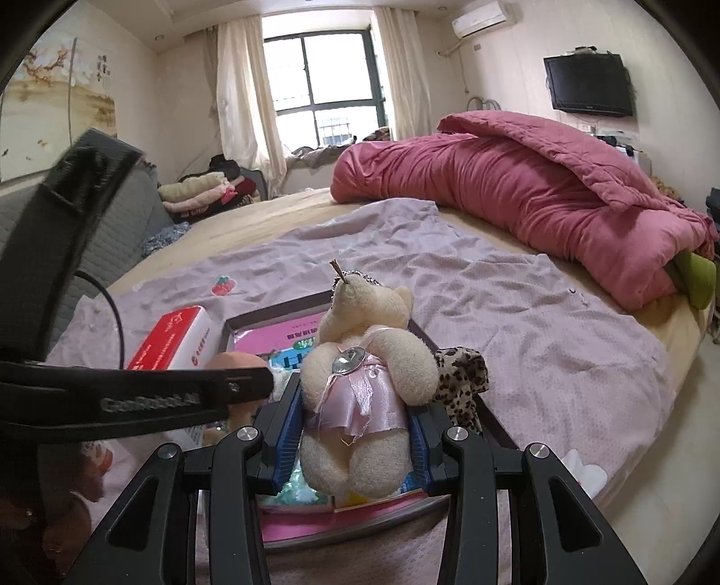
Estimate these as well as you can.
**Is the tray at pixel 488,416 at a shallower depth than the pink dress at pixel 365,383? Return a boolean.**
false

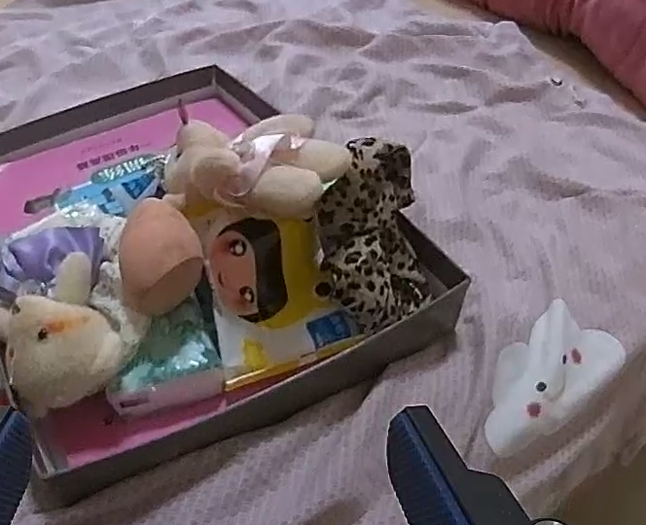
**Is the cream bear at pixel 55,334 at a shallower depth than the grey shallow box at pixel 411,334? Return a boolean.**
true

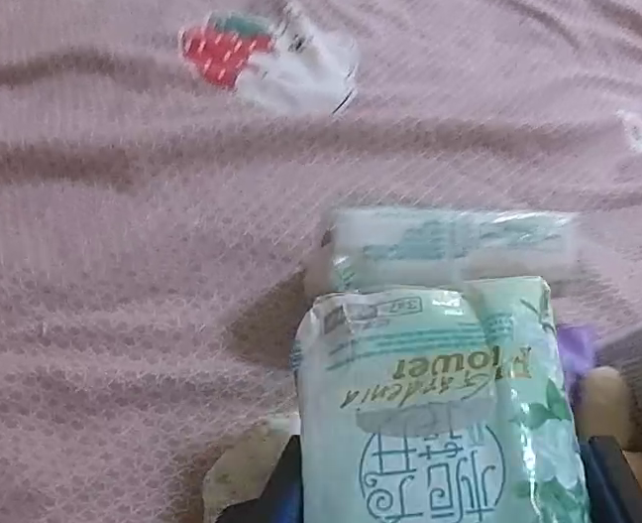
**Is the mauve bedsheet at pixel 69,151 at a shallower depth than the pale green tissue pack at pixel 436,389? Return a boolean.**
false

